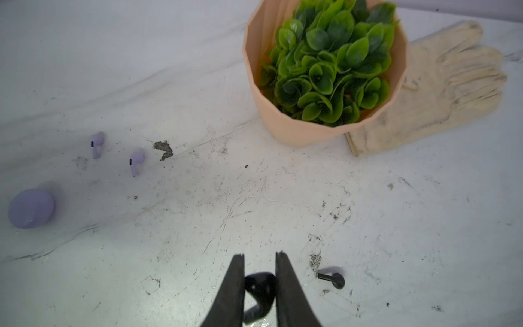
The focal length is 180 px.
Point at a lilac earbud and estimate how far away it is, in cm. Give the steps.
Pixel: (137, 159)
Edge pixels: (131, 171), (140, 150)
Span in the image = √((140 − 131)² + (171 − 150)²) = 23 px
True span ≈ 3.0 cm
Depth = focal length × true span / span in the image = 180 × 3.0 / 23 = 23.5 cm
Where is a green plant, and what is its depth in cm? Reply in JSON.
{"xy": [329, 57], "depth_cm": 15.0}
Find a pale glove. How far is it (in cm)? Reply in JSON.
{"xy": [451, 90], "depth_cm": 26.1}
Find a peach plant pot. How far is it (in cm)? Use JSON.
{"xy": [258, 33], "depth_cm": 17.3}
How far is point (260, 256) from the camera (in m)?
0.242
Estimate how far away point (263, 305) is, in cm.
9.0
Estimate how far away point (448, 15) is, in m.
0.295
